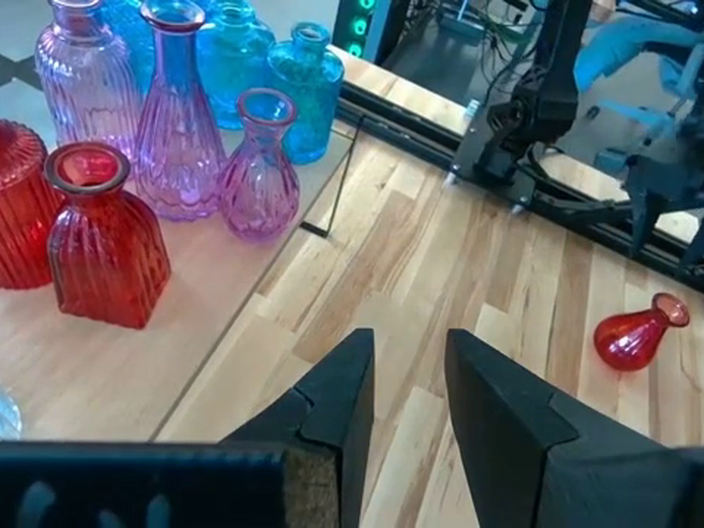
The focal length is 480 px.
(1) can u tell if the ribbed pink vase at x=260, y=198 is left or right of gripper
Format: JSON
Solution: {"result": "left"}
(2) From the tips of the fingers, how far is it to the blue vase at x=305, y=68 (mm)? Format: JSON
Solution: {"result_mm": 319}
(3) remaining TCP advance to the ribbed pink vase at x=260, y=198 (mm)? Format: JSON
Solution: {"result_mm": 225}
